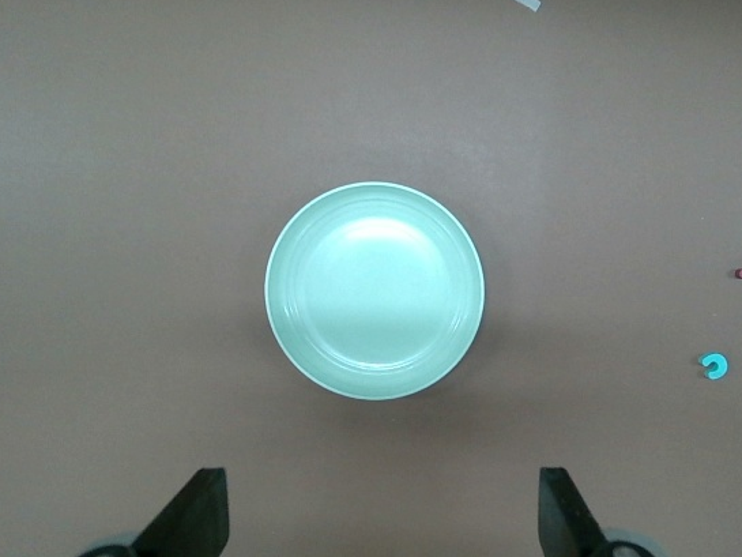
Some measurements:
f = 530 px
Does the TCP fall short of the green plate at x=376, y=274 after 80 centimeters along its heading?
no
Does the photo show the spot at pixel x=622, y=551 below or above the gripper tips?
below
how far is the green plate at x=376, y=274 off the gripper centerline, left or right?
29 millimeters left
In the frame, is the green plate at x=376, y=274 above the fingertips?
yes
